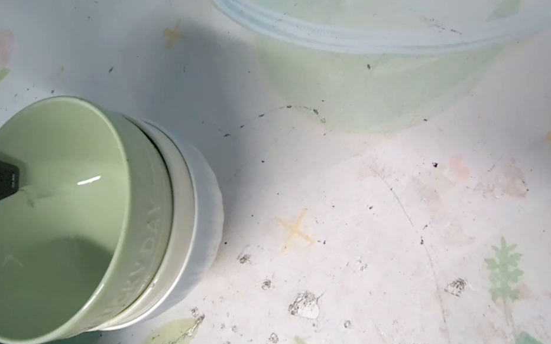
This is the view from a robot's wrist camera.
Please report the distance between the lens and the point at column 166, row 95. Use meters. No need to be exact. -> It's roughly 0.35 m from the lens.
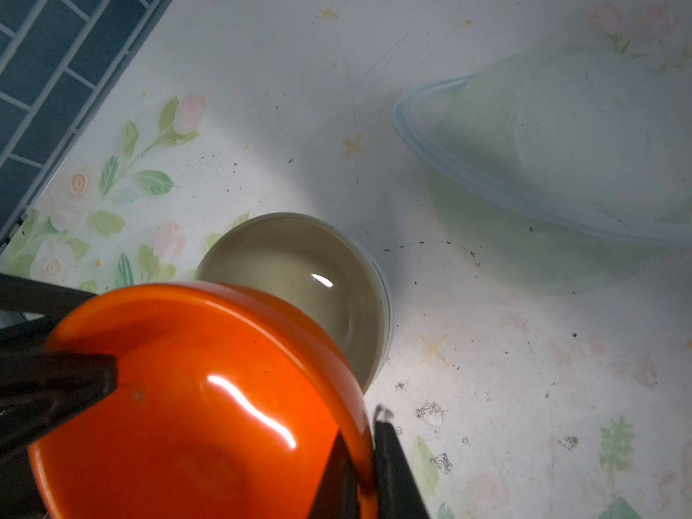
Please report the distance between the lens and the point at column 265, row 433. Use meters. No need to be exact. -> It's roughly 0.13 m from the lens.
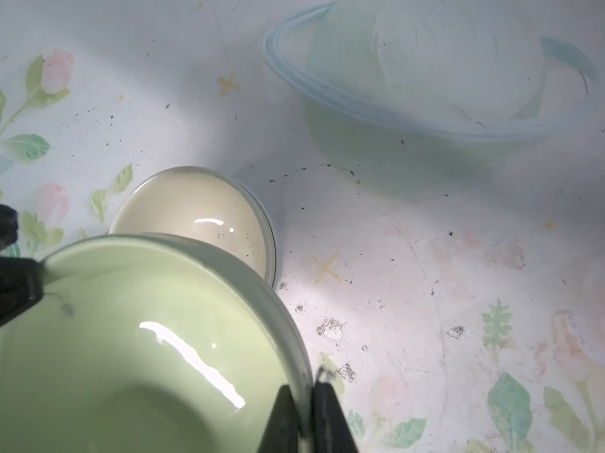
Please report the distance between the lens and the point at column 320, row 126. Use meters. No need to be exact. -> It's roughly 0.27 m from the lens.
